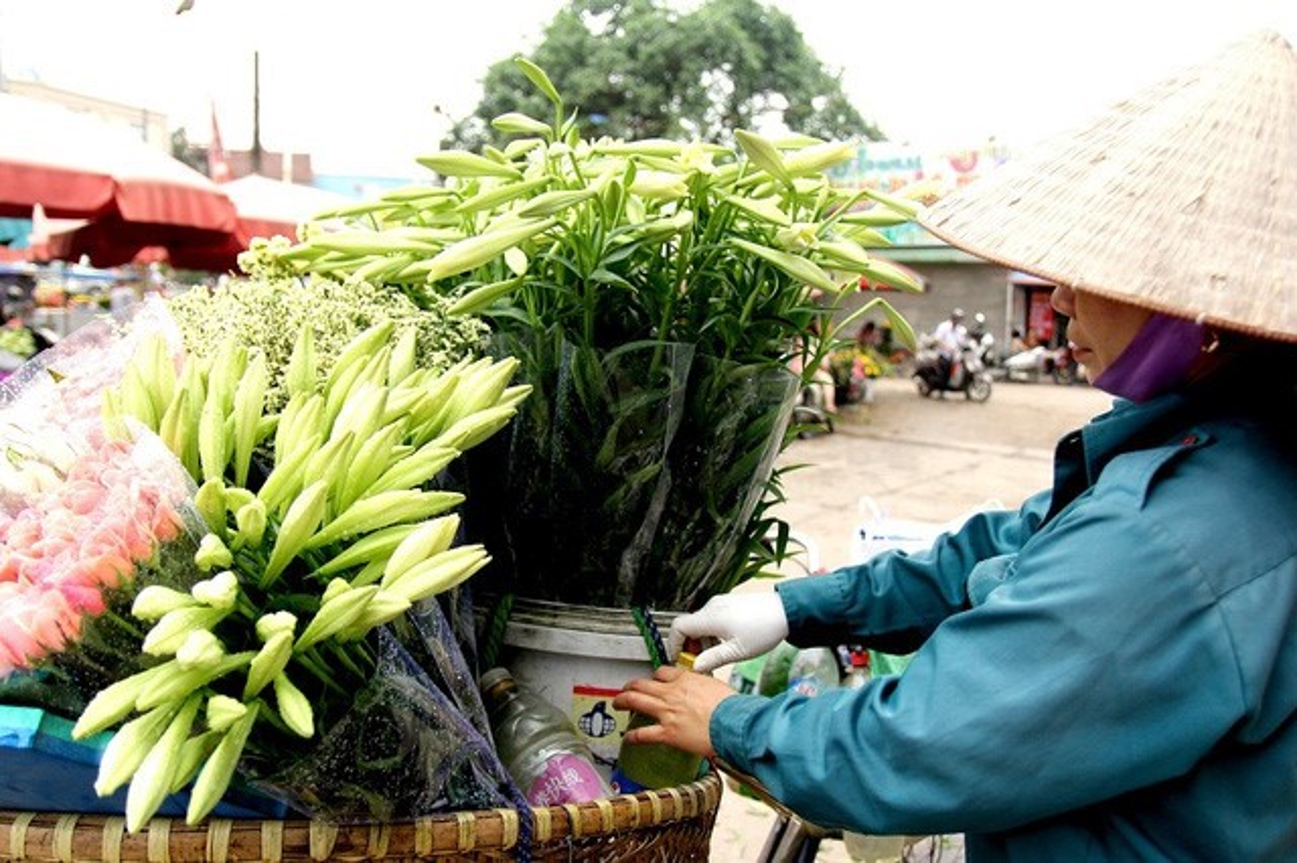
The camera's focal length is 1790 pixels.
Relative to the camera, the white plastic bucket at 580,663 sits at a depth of 1.82 m.
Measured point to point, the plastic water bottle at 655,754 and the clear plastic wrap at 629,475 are 0.28 m apart.
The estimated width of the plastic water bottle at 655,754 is 0.08 m.
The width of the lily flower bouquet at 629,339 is 0.57 m.
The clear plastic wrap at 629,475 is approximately 0.36 m in width.
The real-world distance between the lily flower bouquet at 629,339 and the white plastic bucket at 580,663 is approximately 0.33 m.
